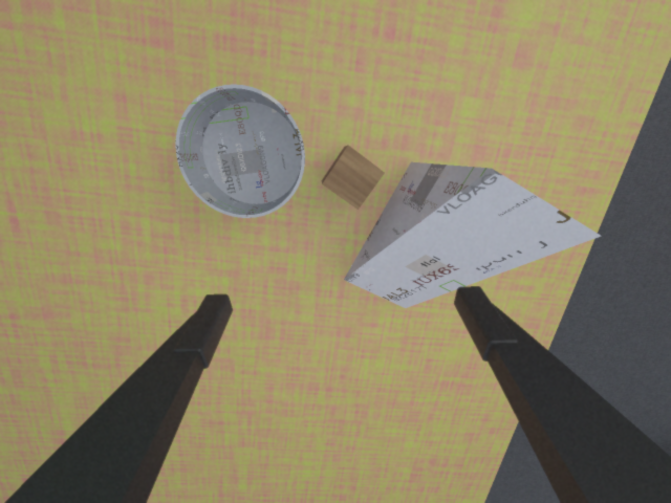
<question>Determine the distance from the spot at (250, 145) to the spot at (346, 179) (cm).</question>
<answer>8.4</answer>
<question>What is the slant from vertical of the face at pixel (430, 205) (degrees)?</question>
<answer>0</answer>
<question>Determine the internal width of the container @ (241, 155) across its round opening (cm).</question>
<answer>8.3</answer>
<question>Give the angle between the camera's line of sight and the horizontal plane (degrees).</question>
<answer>71</answer>
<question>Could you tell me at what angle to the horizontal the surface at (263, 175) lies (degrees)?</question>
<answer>0</answer>
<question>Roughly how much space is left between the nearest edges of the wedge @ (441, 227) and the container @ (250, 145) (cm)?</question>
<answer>7.7</answer>
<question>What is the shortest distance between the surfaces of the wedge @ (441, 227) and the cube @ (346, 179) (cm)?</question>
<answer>2.3</answer>
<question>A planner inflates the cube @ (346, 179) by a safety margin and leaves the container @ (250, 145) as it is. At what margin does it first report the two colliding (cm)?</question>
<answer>1.6</answer>
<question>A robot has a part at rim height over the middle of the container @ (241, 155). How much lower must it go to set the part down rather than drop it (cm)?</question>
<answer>3.6</answer>
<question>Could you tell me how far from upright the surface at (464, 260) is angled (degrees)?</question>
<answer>45</answer>
